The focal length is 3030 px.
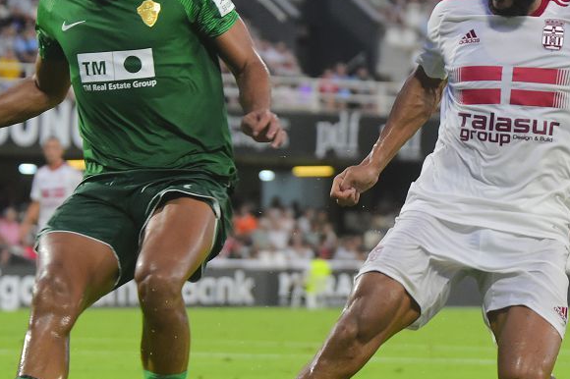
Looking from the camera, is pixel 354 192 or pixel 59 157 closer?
pixel 354 192

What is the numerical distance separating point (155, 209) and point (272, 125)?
792 millimetres

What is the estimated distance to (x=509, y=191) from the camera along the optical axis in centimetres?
1148

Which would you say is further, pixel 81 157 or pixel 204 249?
pixel 81 157

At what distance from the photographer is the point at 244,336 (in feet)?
120

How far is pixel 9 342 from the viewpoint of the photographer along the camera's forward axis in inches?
1299

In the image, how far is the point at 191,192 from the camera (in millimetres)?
12109

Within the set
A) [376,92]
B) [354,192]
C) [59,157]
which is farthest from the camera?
[376,92]

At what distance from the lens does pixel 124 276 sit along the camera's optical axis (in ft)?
40.3

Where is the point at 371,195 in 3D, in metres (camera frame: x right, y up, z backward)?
(2.07, -0.15, -72.28)

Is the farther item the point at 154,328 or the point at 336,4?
the point at 336,4

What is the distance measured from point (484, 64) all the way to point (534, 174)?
459 millimetres

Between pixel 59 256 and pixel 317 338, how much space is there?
2490 centimetres

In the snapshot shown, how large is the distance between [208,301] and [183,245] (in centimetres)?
3992

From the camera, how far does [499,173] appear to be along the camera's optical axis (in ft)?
37.7

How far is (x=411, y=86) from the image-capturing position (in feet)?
39.4

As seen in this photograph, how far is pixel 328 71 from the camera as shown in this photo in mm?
70261

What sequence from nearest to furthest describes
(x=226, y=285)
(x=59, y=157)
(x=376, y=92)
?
(x=59, y=157) < (x=226, y=285) < (x=376, y=92)

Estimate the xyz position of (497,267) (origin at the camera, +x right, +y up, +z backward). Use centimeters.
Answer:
(79, -29, -1131)

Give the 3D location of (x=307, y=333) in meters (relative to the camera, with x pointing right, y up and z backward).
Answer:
(0.28, -1.82, -38.44)

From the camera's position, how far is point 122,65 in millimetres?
12220

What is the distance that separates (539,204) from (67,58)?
219 cm

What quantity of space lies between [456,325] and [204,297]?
8.77 m
